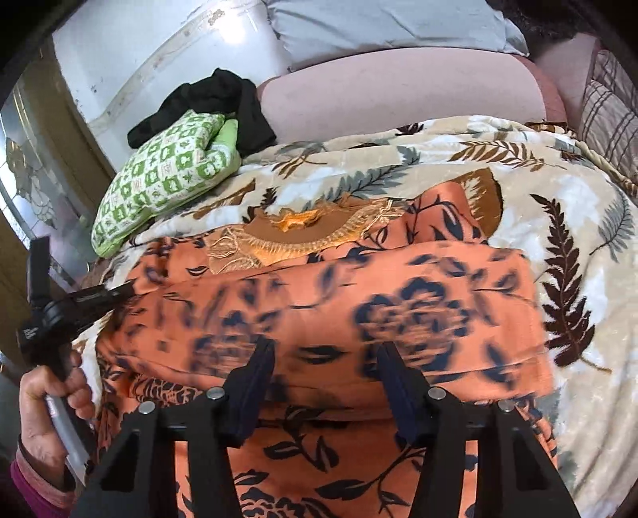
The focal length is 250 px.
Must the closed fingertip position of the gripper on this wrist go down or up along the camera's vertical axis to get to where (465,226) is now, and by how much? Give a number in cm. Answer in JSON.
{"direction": "up", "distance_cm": 7.8}

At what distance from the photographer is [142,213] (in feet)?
1.50

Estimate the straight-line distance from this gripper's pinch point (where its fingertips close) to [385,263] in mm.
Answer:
59

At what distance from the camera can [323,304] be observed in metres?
0.14

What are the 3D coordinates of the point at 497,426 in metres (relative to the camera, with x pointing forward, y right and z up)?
(0.054, 0.056, -0.048)

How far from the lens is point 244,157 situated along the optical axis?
0.49m

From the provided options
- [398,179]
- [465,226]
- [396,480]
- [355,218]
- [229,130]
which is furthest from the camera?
[229,130]

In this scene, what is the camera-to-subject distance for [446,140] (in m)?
0.33

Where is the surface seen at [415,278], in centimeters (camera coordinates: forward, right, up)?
(13.0, 5.1, 0.1)

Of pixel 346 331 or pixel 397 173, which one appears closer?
pixel 346 331

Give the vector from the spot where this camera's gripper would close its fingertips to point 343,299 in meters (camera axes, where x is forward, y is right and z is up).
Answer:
(0.006, 0.010, 0.027)

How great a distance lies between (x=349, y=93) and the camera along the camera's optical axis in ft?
1.26

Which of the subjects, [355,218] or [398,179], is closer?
[355,218]

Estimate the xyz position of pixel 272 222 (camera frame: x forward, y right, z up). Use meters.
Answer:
(0.297, -0.063, 0.073)

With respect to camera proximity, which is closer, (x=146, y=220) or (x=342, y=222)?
(x=342, y=222)

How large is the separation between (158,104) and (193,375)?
108.7 centimetres

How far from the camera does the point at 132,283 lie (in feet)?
0.77

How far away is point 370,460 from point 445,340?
81 millimetres

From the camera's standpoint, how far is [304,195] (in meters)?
0.34

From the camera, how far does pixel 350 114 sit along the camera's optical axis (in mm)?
403

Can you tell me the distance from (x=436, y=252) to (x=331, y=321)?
0.07m

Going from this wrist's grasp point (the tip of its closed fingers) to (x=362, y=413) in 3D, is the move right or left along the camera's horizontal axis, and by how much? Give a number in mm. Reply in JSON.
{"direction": "right", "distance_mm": 21}

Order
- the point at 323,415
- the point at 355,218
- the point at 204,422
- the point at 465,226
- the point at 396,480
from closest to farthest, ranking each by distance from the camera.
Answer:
the point at 204,422 → the point at 396,480 → the point at 323,415 → the point at 465,226 → the point at 355,218

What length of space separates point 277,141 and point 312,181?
0.640ft

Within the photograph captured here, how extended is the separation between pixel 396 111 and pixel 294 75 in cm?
27.0

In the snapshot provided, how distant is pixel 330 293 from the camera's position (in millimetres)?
139

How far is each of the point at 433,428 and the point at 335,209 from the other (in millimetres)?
244
